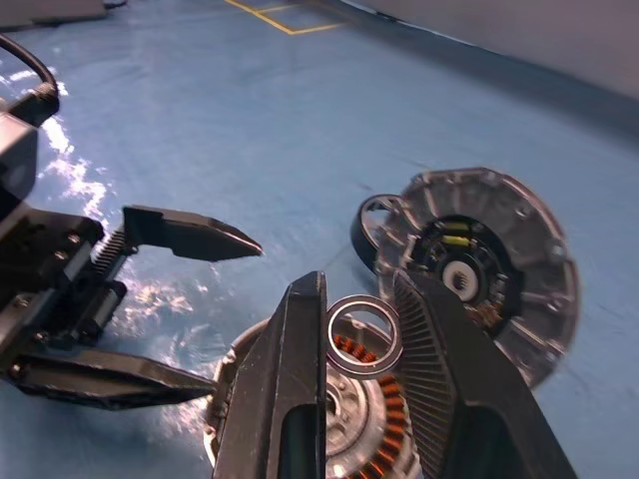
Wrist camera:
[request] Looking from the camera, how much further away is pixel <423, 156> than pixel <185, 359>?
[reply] 17.3 centimetres
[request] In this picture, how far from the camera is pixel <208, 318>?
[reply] 23.9 centimetres
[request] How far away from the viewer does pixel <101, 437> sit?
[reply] 18.6 centimetres
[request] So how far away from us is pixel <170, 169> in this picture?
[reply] 35.7 centimetres
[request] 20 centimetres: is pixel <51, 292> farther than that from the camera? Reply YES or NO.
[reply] NO
